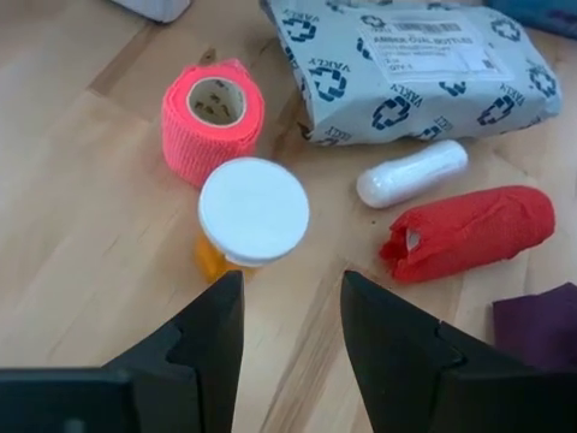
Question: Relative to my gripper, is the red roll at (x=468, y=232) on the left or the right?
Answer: right

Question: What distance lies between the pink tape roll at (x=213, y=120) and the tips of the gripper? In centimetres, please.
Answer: 12.3 centimetres

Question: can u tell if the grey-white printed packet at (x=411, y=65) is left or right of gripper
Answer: right

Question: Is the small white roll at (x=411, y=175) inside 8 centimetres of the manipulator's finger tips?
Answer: nope

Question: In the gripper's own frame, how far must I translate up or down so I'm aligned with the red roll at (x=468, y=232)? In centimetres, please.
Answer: down 2.9 centimetres

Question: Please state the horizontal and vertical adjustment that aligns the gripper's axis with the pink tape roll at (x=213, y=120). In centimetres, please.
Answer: left 3.4 centimetres and up 3.5 centimetres

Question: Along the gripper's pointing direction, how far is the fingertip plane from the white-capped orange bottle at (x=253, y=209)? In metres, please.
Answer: 0.052 metres

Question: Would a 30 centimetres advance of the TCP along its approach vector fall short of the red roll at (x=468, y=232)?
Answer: nope

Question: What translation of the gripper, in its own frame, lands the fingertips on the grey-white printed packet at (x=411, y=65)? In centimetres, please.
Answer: right 8.6 centimetres, up 6.4 centimetres and forward 16.5 centimetres

